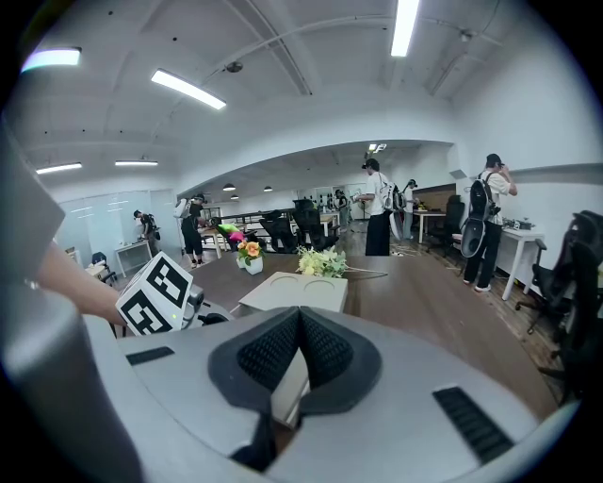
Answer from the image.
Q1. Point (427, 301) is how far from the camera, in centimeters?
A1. 29.8

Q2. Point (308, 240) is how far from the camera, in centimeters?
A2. 212.6

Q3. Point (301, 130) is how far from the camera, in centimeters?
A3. 239.2

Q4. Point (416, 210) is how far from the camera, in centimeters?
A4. 300.8

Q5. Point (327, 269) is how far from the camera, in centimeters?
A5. 45.9

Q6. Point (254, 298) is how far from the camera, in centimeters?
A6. 33.4

